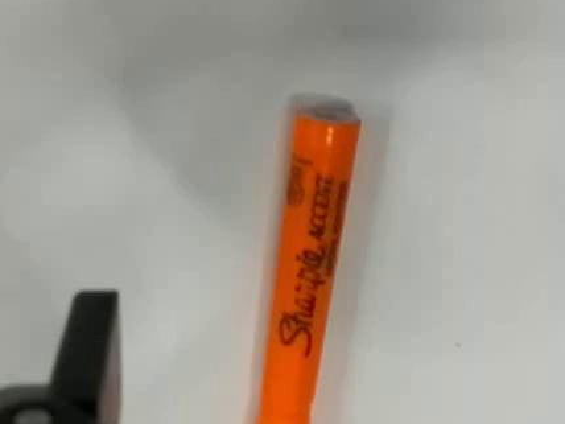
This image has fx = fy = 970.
Q1. distance from camera to pixel x=16, y=70? Report lengths in centimeters. Just the number.
A1. 27.7

Q2. camera to pixel x=90, y=338 distance pls
Report lengths in centimeters. Just the number.
A2. 13.5

Q3. From where this photo was taken, how far away is pixel x=539, y=115? Report lengths in centimeters. Just the number.
A3. 28.7

Q4. Say the depth of pixel x=209, y=260. Report lengths in centimeters. Just the number.
A4. 29.9

Q5. Give the depth of pixel x=432, y=25 relative to the camera. Report lengths in centimeters. Just the number.
A5. 27.8

Q6. Distance between pixel x=90, y=338 and pixel x=432, y=25 please
Report lengths in centimeters. Just the number.
A6. 17.3

Q7. Between pixel x=403, y=144 and pixel x=103, y=305, which is at greater depth?
A7. pixel x=403, y=144

Q8. Say how far pixel x=16, y=70 is from pixel x=539, y=115. Report lengths in centimeters. Just the number.
A8. 15.2

